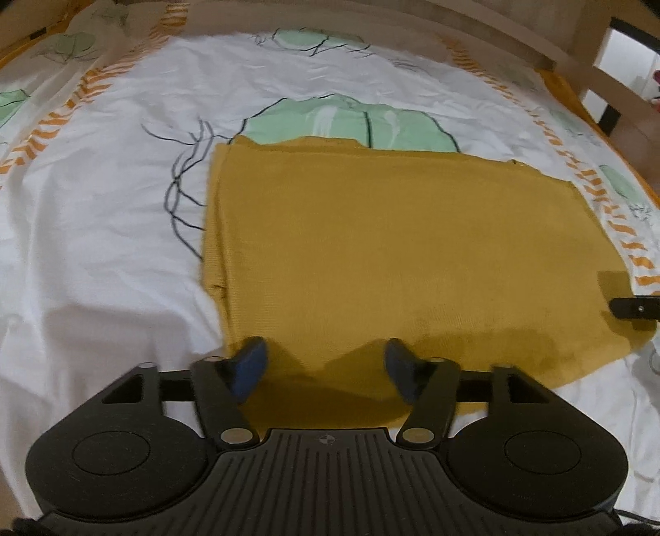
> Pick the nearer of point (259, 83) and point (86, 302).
point (86, 302)
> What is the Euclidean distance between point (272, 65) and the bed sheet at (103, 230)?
approximately 36.9 centimetres
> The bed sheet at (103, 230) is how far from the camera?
approximately 16.0 centimetres
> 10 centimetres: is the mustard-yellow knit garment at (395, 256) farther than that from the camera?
yes
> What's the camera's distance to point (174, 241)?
approximately 16.4 centimetres
